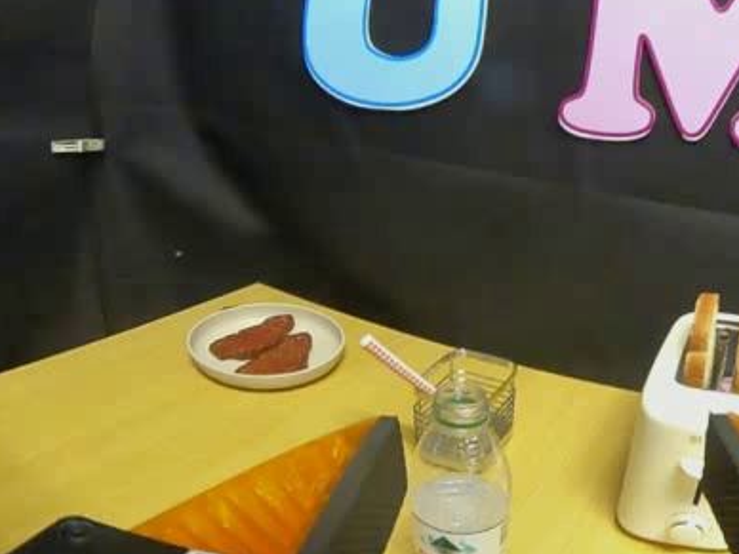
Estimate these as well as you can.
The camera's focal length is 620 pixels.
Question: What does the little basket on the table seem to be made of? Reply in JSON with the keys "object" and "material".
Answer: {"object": "basket", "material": "metal wire"}

Question: distance camera the striped straw at (397, 366)
Use m.
Answer: 0.536

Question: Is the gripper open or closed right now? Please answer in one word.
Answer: Open

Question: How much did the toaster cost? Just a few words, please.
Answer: Can't tell from the photo.

Question: What's the distance to the plate at (267, 345) from the camera position (m)?
Answer: 0.800

